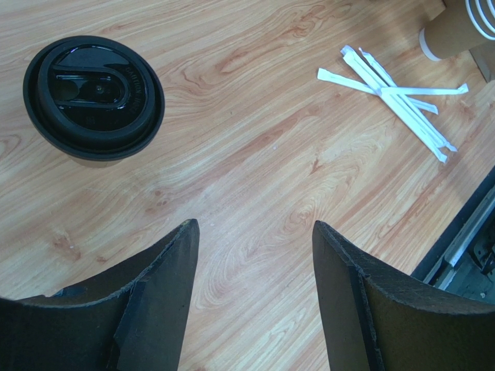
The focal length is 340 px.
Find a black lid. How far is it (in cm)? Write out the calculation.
Location: (93, 91)
Edges: (66, 152), (120, 44)
Size in pixels = sqrt((120 - 66)^2 + (152 - 44)^2) = 121 px
Actual size ≈ 8.4 cm
Depth = focal length * actual size / size in pixels = 340 * 8.4 / 121 = 23.6 cm
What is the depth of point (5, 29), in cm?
29.2
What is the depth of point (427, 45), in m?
0.553
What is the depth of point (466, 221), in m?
0.538
